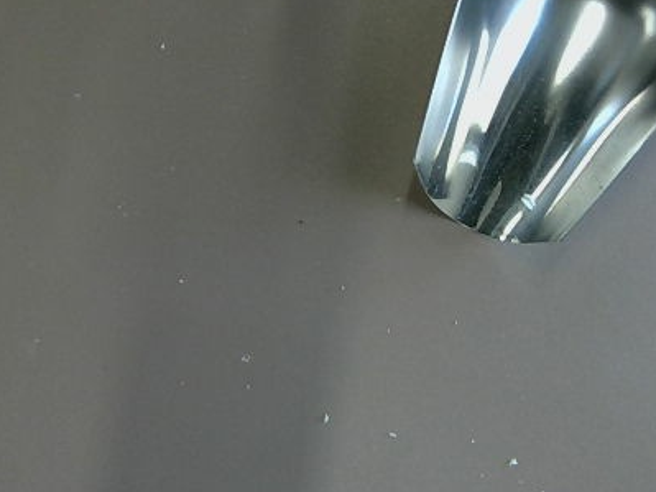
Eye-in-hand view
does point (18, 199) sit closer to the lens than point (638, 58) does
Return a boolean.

False

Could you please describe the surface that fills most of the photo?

A plain, dull grey surface

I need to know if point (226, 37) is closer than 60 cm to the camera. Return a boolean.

True

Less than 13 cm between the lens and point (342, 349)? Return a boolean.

False

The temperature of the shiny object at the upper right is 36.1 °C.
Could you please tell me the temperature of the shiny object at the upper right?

36.1 °C

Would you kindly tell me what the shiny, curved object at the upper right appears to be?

A metal scoop

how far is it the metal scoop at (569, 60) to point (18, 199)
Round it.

24 cm.

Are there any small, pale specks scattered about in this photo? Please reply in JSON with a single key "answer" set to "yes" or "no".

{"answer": "yes"}

